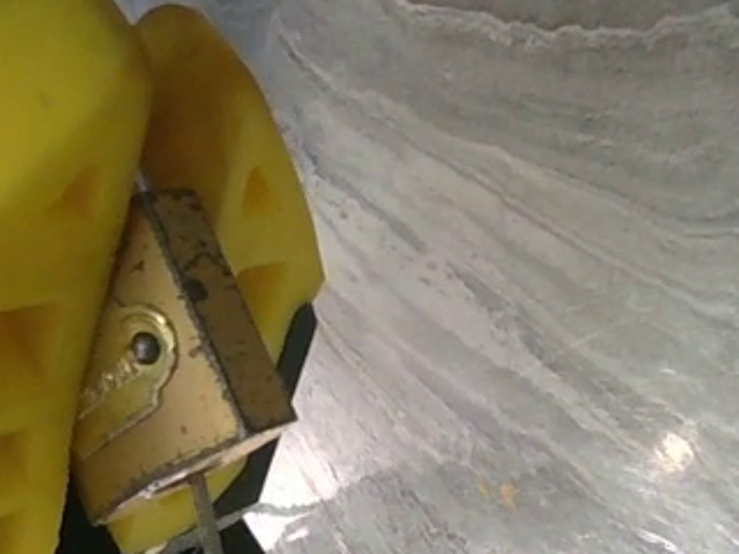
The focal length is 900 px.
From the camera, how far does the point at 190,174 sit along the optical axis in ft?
0.295

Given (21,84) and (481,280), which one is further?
(481,280)

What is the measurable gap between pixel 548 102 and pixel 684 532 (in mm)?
51

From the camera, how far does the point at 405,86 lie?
13.5 cm

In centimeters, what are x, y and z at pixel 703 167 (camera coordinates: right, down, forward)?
(3.1, -1.0, 9.0)

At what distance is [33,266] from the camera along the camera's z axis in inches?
2.96

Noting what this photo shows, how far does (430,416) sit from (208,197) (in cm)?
7.8

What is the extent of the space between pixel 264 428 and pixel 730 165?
4.8 cm

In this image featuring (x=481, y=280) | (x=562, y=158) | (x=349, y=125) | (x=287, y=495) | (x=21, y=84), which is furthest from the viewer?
(x=287, y=495)

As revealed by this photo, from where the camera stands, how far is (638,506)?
0.111 m

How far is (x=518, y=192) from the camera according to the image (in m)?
0.117

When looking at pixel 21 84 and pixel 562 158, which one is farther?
pixel 562 158

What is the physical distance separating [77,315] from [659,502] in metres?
0.069

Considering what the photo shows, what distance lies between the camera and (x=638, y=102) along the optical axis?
95 mm

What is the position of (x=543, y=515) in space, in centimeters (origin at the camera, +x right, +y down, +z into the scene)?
(2.5, 3.4, 13.1)

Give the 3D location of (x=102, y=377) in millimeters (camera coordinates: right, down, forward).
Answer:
(-27, 10, 87)

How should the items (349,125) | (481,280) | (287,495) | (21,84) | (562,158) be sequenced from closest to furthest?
(21,84)
(562,158)
(481,280)
(349,125)
(287,495)

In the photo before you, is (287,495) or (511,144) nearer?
(511,144)

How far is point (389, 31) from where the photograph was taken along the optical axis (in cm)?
13.5

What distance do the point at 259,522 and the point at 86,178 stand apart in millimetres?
237

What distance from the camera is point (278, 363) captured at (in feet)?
0.378

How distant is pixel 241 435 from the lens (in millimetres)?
80
